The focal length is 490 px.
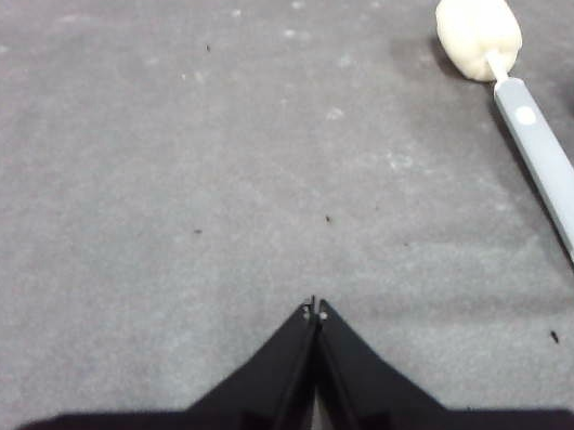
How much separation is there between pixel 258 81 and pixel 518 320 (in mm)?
272

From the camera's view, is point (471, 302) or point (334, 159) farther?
point (334, 159)

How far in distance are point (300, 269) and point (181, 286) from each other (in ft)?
0.20

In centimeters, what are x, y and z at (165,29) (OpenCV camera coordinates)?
(-12.0, -18.3, 49.6)

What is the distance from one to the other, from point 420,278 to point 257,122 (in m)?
0.18

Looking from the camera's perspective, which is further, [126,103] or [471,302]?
[126,103]

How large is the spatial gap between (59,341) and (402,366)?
15.5cm

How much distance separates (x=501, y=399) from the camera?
0.605 feet

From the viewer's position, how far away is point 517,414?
0.06 meters

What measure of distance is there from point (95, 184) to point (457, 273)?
225mm

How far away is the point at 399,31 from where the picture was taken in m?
0.44

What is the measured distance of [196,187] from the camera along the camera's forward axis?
305mm

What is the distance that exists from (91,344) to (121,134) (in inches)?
7.00

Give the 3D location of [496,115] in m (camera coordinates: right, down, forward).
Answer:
(0.141, -0.067, 0.326)

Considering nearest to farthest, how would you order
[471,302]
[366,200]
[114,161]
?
[471,302] < [366,200] < [114,161]

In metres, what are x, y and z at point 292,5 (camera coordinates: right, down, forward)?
(0.006, -0.215, 0.509)

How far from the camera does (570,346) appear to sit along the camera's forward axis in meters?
0.20

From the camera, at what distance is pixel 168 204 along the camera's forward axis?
297 mm

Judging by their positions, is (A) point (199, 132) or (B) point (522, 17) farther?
(B) point (522, 17)

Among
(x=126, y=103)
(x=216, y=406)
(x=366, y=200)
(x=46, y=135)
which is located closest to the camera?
(x=216, y=406)

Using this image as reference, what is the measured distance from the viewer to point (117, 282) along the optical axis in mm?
255

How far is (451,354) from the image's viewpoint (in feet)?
0.66

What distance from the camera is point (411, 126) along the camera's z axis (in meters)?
0.33
